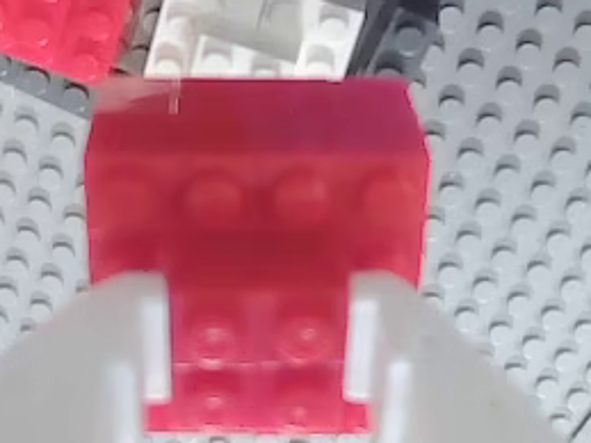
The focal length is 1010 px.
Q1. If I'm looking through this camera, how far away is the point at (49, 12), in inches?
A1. 7.1 in or so.

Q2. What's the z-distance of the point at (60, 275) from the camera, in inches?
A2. About 9.4 in from the camera.

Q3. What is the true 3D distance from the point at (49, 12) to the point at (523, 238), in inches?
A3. I'd say 4.5 in.

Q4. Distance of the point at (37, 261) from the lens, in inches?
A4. It's about 9.4 in away.

